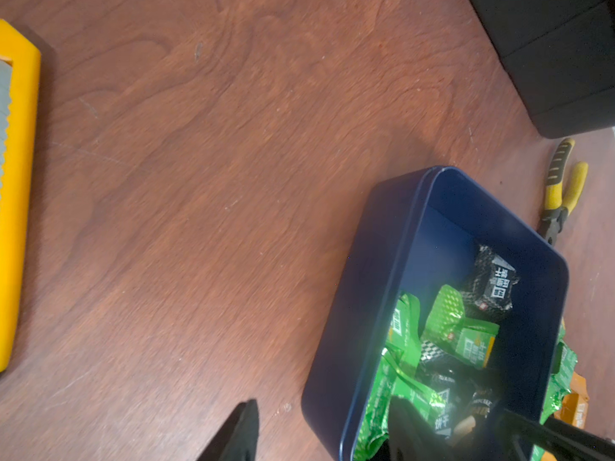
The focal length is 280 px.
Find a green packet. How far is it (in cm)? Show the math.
Position in the image: (463, 335)
Edge pixels: (431, 310), (493, 343)
Apparent size = √((493 − 431)² + (343 − 310)²) = 70 px
Actual size ≈ 6.1 cm
Depth = focal length × actual size / apparent size = 280 × 6.1 / 70 = 24.4 cm
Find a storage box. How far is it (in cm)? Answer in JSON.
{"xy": [429, 259], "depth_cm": 24.6}
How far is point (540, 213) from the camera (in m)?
0.33
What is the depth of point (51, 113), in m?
0.14
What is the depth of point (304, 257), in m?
0.20
